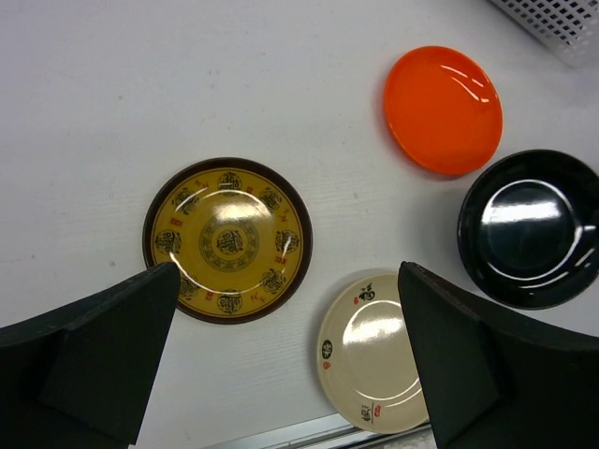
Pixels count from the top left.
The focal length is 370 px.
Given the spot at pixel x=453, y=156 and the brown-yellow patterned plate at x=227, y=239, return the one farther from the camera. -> The spot at pixel x=453, y=156.
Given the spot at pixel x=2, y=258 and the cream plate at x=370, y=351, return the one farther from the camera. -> The cream plate at x=370, y=351.
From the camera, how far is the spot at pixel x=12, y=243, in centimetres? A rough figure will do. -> 29 cm.
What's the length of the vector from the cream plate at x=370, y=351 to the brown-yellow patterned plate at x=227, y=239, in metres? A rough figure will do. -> 0.17 m.
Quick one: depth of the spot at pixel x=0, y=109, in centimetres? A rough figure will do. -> 30 cm.
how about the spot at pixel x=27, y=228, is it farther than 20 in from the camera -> No.
